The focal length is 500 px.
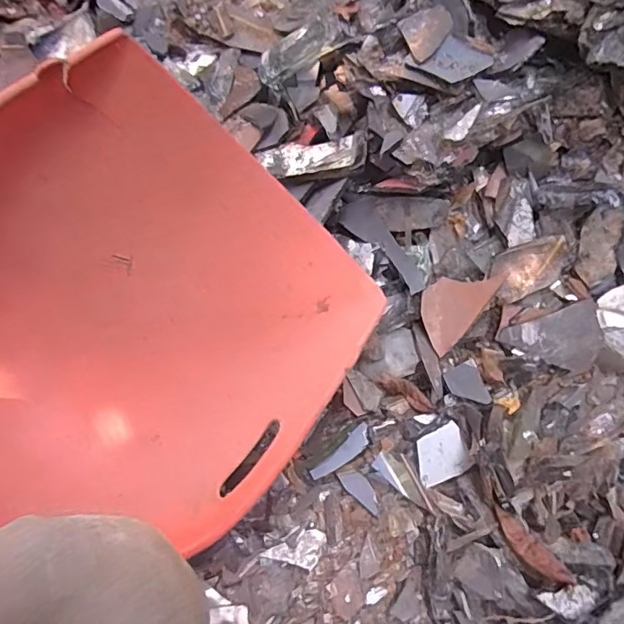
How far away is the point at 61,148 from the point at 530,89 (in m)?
0.495

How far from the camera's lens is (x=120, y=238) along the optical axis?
0.495m

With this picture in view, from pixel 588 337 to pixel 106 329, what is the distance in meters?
0.538

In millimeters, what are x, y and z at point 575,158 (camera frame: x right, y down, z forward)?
(310, -181, 589)

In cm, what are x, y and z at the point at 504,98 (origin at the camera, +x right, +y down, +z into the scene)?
(21.8, -24.3, 56.6)

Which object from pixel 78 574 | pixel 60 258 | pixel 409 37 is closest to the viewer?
pixel 78 574

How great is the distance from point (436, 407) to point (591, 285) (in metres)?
0.233

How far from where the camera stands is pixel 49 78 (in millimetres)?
390

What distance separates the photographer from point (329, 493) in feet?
1.920

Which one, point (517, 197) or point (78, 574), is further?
point (517, 197)

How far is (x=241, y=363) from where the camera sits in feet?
1.701

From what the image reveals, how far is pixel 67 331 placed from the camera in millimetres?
524

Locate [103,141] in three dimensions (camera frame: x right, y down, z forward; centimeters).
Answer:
(-18.8, -15.3, 44.0)

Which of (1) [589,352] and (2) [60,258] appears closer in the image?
(2) [60,258]

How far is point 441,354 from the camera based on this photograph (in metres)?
0.605

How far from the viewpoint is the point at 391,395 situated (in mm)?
623

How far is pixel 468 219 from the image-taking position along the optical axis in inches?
24.13

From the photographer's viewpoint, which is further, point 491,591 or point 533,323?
point 533,323

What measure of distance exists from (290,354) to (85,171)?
0.257 metres

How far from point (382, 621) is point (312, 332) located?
1.061 feet

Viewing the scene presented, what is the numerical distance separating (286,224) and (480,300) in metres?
0.257

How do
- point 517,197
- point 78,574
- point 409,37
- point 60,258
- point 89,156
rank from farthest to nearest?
1. point 517,197
2. point 409,37
3. point 60,258
4. point 89,156
5. point 78,574

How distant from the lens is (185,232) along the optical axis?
0.499 metres
